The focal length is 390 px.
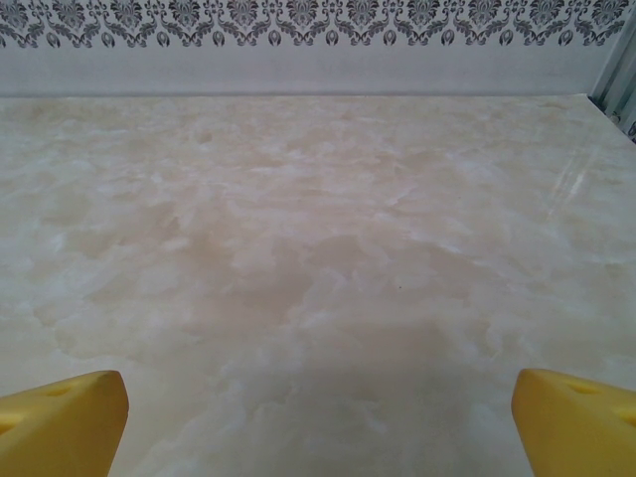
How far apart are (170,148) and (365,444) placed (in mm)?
280

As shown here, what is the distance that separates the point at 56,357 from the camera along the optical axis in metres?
0.198

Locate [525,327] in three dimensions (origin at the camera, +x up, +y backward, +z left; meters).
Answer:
(-0.045, -0.207, -0.110)

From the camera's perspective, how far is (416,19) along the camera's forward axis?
392mm

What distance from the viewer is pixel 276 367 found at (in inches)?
7.60

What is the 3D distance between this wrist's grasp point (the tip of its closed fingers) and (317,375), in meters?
0.101

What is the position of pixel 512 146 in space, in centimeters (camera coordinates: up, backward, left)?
(8.2, -33.1, -16.6)

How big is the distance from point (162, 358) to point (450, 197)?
21.6cm

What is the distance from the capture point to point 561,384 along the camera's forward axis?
8.1cm

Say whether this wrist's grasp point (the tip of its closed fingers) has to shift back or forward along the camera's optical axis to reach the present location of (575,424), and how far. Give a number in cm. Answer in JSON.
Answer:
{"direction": "back", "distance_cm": 2.0}

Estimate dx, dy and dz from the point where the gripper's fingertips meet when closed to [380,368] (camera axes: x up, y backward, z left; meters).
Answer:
(-0.026, -0.099, -0.030)

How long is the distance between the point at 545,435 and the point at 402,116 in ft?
1.084

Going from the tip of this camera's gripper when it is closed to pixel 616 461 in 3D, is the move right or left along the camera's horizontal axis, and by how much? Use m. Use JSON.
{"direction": "right", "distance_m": 0.049}

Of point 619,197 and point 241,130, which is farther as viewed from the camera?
point 241,130

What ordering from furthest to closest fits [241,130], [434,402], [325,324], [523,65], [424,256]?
[523,65] → [241,130] → [424,256] → [325,324] → [434,402]

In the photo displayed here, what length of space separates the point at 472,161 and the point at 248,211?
18.4 centimetres

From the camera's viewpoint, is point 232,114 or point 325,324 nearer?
point 325,324

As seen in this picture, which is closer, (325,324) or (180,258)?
(325,324)

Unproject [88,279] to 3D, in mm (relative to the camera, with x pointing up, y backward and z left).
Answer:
(-22, -234, 138)

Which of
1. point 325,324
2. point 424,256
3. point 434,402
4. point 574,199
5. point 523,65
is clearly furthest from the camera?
point 523,65

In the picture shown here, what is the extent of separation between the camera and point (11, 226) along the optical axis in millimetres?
269

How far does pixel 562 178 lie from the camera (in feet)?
0.979

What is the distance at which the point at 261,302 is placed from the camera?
220 mm

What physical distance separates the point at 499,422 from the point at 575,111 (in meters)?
0.333

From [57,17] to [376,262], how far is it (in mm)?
422

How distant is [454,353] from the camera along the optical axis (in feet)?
0.646

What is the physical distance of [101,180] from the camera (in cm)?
30.5
